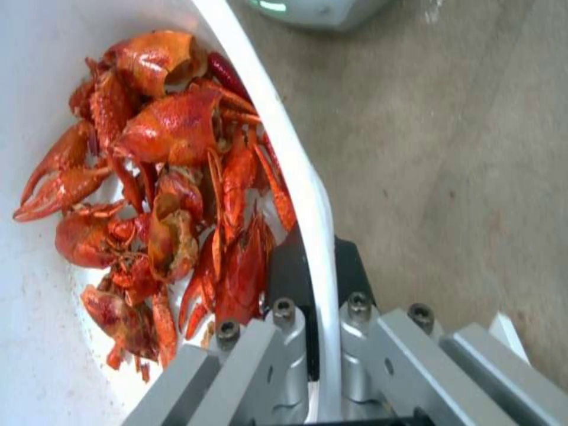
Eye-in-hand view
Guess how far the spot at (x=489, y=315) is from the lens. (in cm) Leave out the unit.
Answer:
70.8
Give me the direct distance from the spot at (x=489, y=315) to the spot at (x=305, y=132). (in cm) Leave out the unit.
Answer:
59.0
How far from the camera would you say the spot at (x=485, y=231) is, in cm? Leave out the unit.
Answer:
69.7
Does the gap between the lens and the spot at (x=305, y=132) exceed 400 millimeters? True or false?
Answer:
True.
